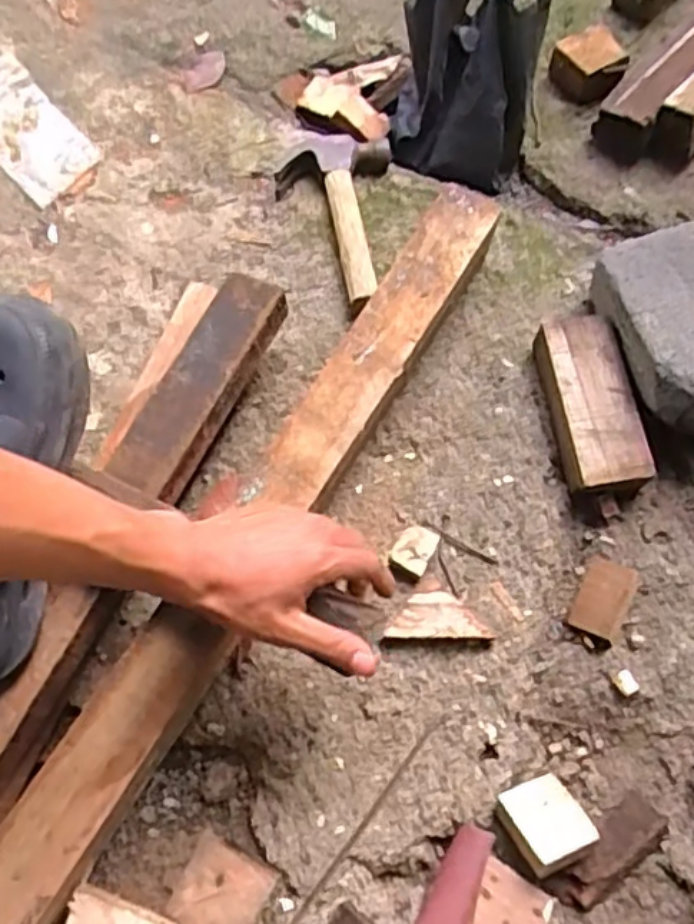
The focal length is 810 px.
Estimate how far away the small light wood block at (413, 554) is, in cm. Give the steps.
Edges: (425, 527), (397, 577)
Physical size ≈ 4.8 cm
Size in pixels = √((425 - 397)² + (577 - 527)²) = 57 px
Distance from the camera = focal length × physical size / size in pixels = 810 × 4.8 / 57 = 68.2 cm
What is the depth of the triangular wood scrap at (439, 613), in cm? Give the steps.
Edges: (384, 631), (492, 631)
Physical size ≈ 8.6 cm
Size in pixels = 492 - 384 = 108 px
Distance from the camera = focal length × physical size / size in pixels = 810 × 8.6 / 108 = 64.5 cm
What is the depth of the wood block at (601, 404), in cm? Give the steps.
Edges: (569, 316), (614, 491)
Physical size ≈ 15.9 cm
Size in pixels = √((614 - 569)² + (491 - 316)²) = 181 px
Distance from the camera = focal length × physical size / size in pixels = 810 × 15.9 / 181 = 71.2 cm
